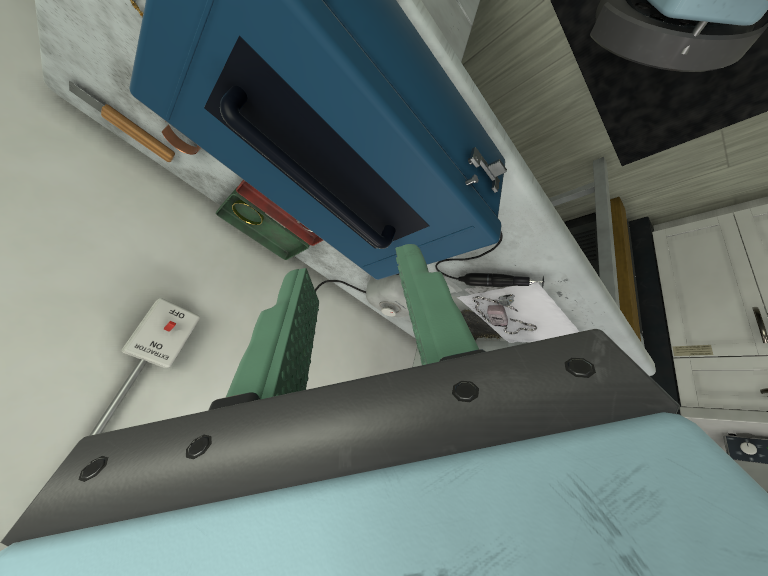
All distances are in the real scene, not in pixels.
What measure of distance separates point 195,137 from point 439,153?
0.277 metres

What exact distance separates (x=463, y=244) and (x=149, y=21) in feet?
1.193

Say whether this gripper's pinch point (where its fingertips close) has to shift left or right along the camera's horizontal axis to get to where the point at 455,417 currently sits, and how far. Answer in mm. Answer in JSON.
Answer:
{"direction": "right", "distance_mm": 25}

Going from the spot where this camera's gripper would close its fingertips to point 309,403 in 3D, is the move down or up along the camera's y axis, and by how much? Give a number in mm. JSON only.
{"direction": "down", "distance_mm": 29}

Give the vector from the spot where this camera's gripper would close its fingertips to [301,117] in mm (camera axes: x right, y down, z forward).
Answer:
(-65, -157, 157)

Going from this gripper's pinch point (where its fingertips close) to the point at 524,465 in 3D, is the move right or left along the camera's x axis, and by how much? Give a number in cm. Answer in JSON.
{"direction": "right", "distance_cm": 3.3}

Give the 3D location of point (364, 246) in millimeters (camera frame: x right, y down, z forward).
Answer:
(-28, -59, 464)

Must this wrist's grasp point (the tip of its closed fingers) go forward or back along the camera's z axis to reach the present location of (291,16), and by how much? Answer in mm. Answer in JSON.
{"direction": "forward", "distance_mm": 87}

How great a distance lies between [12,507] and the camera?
0.477m

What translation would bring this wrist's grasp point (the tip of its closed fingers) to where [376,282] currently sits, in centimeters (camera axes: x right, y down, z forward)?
(-0.5, -0.7, 63.5)

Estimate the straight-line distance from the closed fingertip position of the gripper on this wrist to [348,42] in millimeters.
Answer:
222

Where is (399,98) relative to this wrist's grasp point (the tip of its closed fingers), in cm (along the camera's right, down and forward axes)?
(2.7, -16.7, 14.4)

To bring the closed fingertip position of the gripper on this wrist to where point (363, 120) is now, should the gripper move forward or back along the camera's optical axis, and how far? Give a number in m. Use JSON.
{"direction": "forward", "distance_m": 0.143}

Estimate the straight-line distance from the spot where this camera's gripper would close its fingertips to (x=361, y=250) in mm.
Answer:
327

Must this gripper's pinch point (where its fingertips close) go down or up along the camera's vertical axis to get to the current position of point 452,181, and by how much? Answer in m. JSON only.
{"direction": "up", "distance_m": 0.104}

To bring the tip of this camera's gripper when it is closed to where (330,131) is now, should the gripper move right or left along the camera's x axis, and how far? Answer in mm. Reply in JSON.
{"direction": "left", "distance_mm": 39}

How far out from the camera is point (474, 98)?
40.4 centimetres

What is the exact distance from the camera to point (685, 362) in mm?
1121

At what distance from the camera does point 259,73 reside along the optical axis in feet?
0.927

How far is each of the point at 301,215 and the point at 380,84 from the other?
0.209m
